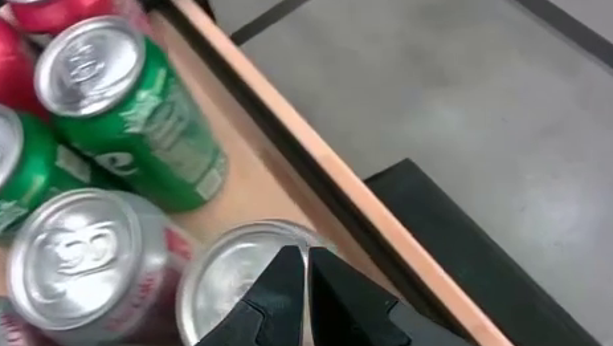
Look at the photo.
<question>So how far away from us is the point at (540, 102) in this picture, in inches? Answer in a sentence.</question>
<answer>Looking through the camera, the point at (540, 102) is about 55.5 inches away.</answer>
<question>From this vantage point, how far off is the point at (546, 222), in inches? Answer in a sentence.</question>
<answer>The point at (546, 222) appears at a camera distance of 49.2 inches.</answer>
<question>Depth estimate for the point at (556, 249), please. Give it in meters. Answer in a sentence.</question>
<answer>The point at (556, 249) lies at roughly 1.214 meters from the camera.</answer>
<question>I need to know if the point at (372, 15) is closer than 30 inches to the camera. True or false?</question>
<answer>False.</answer>
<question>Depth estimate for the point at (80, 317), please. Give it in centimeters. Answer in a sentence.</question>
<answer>The point at (80, 317) lies at roughly 14.5 centimeters from the camera.</answer>
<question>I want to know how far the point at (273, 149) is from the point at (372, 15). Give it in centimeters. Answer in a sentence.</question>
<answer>The segment joining the point at (273, 149) and the point at (372, 15) has a length of 133.0 centimeters.</answer>
